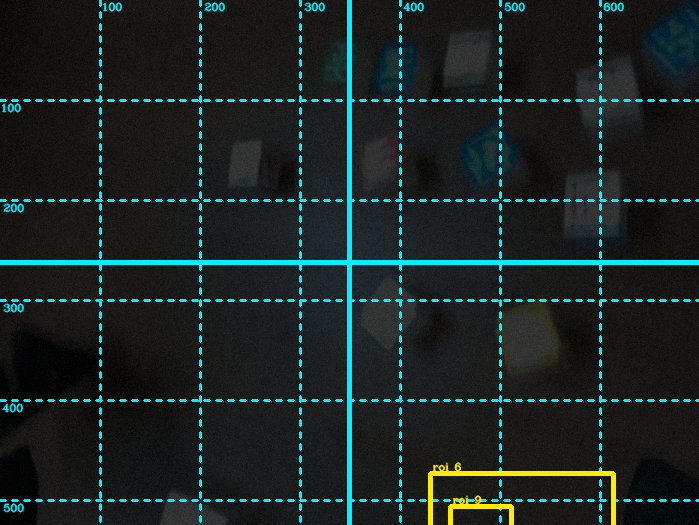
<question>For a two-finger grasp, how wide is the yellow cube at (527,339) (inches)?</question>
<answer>around 1.3 in</answer>
